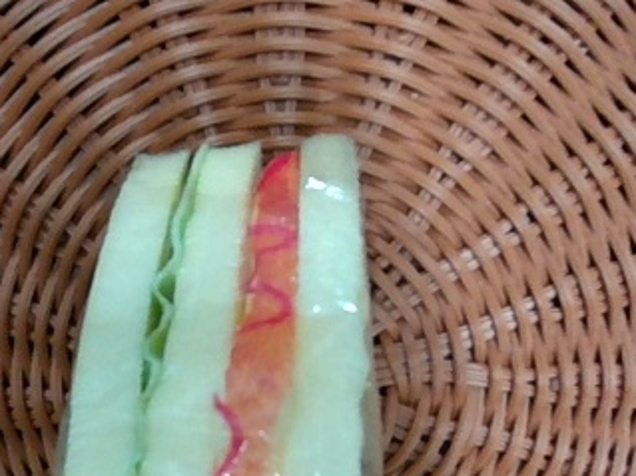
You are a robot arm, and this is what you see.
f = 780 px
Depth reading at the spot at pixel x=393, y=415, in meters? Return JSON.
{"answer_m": 0.180}

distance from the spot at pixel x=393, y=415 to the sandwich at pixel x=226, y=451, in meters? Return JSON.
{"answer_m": 0.073}

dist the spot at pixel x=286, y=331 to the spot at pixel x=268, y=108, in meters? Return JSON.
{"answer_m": 0.064}

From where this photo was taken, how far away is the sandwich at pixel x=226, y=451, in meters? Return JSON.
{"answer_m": 0.115}

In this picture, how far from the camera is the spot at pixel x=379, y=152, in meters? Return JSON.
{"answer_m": 0.175}

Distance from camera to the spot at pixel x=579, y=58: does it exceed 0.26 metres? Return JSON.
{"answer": false}

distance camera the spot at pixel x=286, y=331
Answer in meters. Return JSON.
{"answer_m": 0.128}

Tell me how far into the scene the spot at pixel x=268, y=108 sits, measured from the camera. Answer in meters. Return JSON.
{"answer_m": 0.174}

